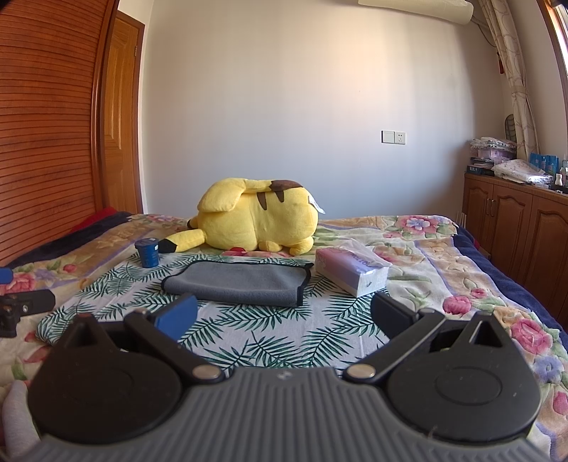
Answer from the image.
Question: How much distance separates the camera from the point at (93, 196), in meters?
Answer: 0.89 m

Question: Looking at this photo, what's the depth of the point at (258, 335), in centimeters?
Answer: 39 cm

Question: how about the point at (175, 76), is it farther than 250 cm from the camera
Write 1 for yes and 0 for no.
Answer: 0

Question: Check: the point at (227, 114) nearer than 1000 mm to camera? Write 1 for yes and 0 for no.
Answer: 0

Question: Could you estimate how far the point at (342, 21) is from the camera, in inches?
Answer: 55 in

